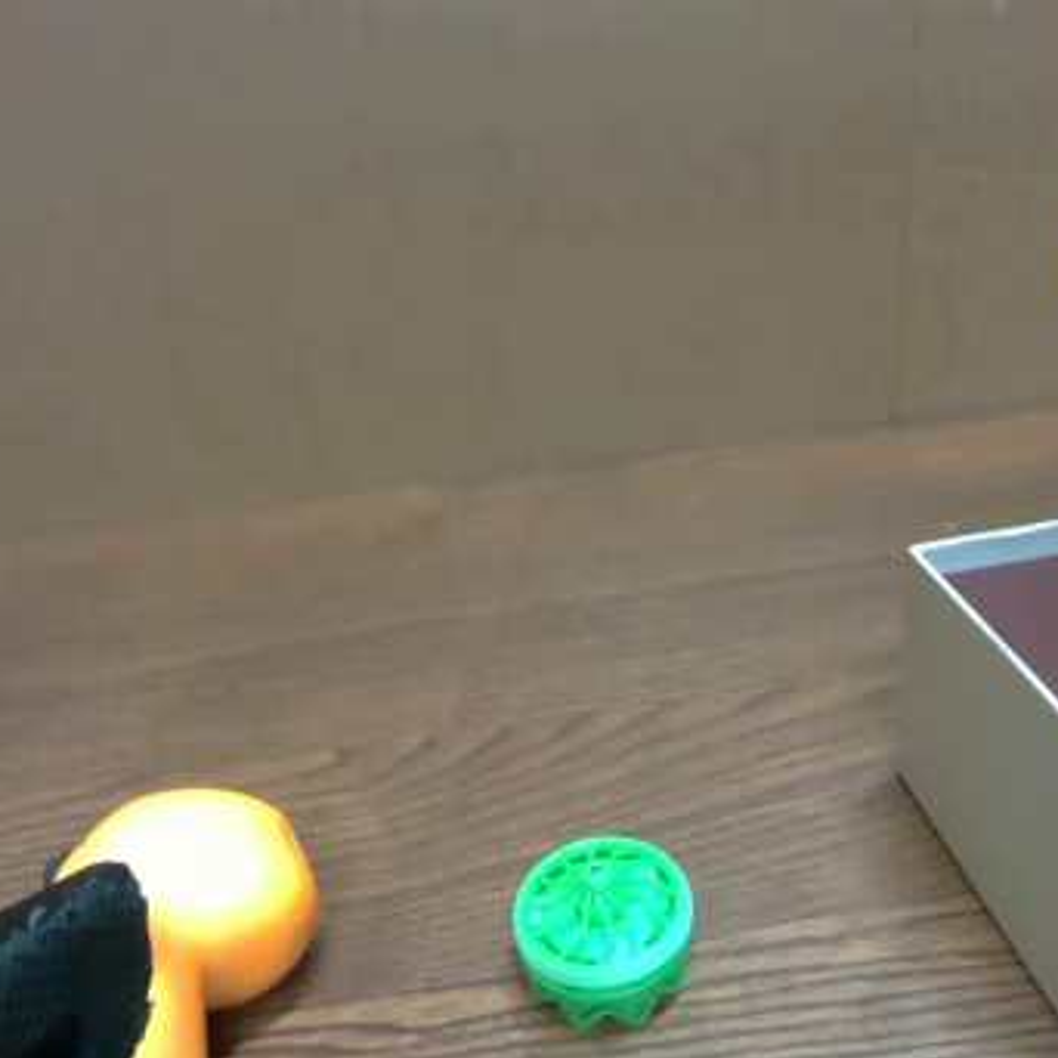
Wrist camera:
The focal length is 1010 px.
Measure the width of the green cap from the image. 5 cm
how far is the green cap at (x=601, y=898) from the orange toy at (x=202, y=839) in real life 11 cm
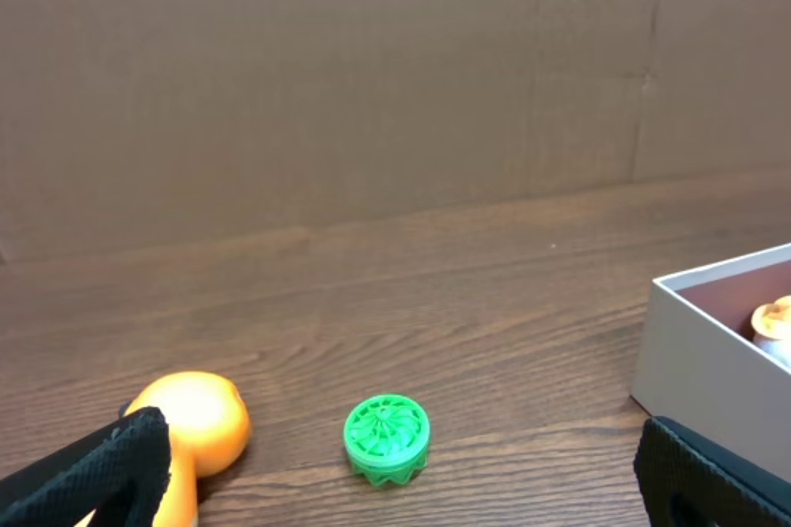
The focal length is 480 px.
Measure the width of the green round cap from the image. 5 cm
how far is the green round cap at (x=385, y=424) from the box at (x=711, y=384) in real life 18 cm
